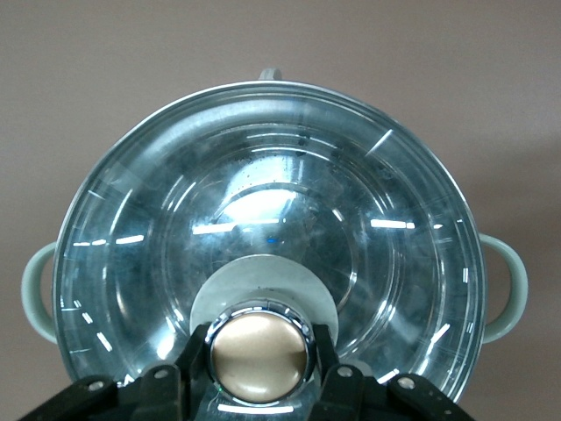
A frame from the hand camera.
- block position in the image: Not in frame
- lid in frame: Yes
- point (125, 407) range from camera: 0.105 m
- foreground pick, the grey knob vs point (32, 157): The grey knob
